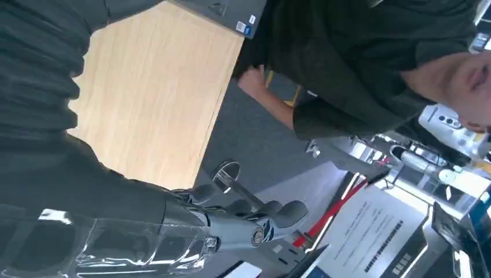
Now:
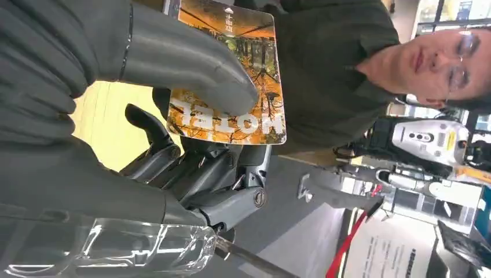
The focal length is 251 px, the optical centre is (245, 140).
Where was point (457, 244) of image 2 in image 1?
[445, 226]
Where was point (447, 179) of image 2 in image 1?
[461, 167]
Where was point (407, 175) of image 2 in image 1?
[421, 154]
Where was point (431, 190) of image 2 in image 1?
[440, 176]
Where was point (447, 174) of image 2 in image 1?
[464, 164]
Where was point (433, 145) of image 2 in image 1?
[461, 133]
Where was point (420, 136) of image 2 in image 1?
[450, 121]
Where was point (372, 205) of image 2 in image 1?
[376, 174]
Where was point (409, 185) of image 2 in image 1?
[419, 165]
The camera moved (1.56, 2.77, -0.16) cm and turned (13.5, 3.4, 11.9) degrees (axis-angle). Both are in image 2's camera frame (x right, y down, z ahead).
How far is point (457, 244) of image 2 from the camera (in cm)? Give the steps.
Match in image 1: (445, 226)
Lens distortion: small
Corrected for the turn = (445, 226) rotated by (-13.5, -3.4, -11.9) degrees = (459, 246)
Disparity in x = 459 - 457 = 2 px, too small to triangulate
Depth by eye ≈ 395.8 cm
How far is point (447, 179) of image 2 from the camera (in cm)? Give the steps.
Match in image 1: (461, 167)
Lens distortion: small
Corrected for the turn = (461, 167) rotated by (-13.5, -3.4, -11.9) degrees = (450, 182)
Disparity in x = 450 - 447 = 3 px, too small to triangulate
Depth by eye ≈ 159.7 cm
